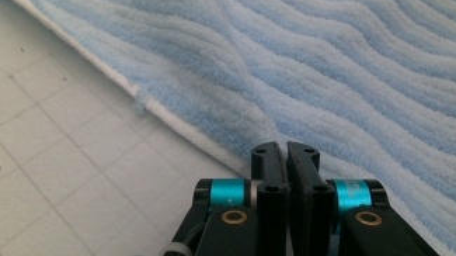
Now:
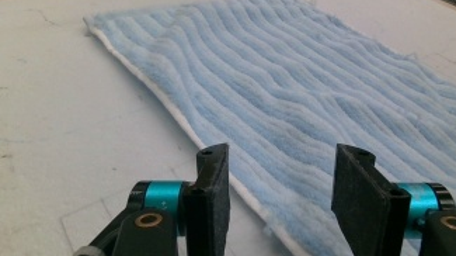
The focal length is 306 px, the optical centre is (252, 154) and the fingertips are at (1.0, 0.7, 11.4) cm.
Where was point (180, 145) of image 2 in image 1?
[23, 46]
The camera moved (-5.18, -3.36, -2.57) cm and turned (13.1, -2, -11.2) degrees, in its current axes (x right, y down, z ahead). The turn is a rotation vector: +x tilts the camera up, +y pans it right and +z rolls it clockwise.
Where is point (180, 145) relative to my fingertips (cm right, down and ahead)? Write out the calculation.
Match in image 1: (23, 46)
Lens distortion: small
Corrected for the turn = (23, 46) rotated by (-13.1, 2, 11.2) degrees = (70, 84)
Shift in x = 70 − 180 = -110 px
Pixels from centre = 70 − 252 = -182 px
Depth = (focal length × move right − pixels from centre × move ahead) / shift = (306 × (-5.18) − (-182) × (-2.57)) / (-110) = (-1585.08 − 467.74) / (-110) = -2052.82 / (-110) = 18.7 cm
Right of the camera = (x − centre x) × depth / focal length = (180 − 252) × 18.7 / 306 = -4.4 cm
Down from the camera = (y − centre y) × depth / focal length = (145 − 154) × 18.7 / 306 = -0.5 cm
Offset = (right, down, depth) − fingertips = (-4.4, -0.5, 18.7) − (1.0, 0.7, 11.4) = (-5.4, -1.2, 7.3) cm
Would the fingertips close on that exact spot? no
